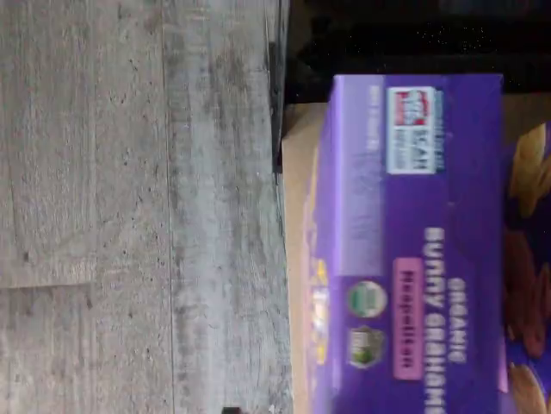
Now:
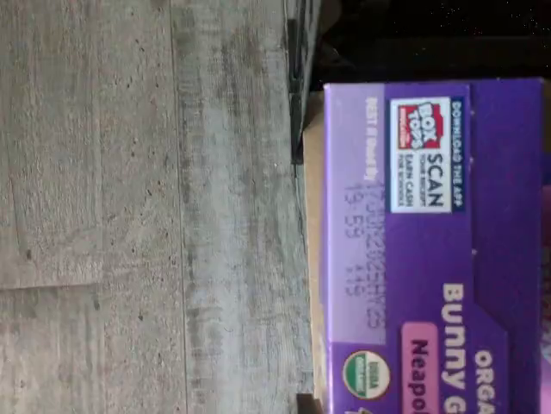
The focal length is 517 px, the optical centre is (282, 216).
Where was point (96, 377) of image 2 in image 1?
[88, 371]
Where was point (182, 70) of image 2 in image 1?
[172, 87]
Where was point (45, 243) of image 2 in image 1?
[41, 246]
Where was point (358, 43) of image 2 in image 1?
[327, 60]
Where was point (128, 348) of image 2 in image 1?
[119, 344]
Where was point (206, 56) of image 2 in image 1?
[194, 75]
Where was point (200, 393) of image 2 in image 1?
[186, 386]
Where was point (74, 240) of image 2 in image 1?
[69, 243]
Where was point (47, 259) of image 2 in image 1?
[43, 260]
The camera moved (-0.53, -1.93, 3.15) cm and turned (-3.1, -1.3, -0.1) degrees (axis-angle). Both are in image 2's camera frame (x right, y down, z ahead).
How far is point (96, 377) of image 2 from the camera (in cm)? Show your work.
In image 1: (88, 371)
Lens distortion: small
Without the rotation = (88, 371) rotated by (3.1, 1.3, 0.1) degrees = (104, 340)
Shift in y = 340 - 377 = -37 px
Pixels from centre = 340 - 216 = 124 px
Depth = (focal length · move down - pixels from centre · move ahead) / shift = (517 · (-1.93) - 124 · 3.15) / (-37) = (-997.81 - 390.6) / (-37) = -1388.41 / (-37) = 37.5 cm
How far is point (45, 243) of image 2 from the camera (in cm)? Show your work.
In image 1: (41, 246)
Lens distortion: small
Without the rotation = (41, 246) rotated by (3.1, 1.3, 0.1) degrees = (55, 217)
Shift in y = 217 - 243 = -26 px
Pixels from centre = 217 - 216 = 1 px
Depth = (focal length · move down - pixels from centre · move ahead) / shift = (517 · (-1.93) - 1 · 3.15) / (-26) = (-997.81 - 3.15) / (-26) = -1000.96 / (-26) = 38.5 cm
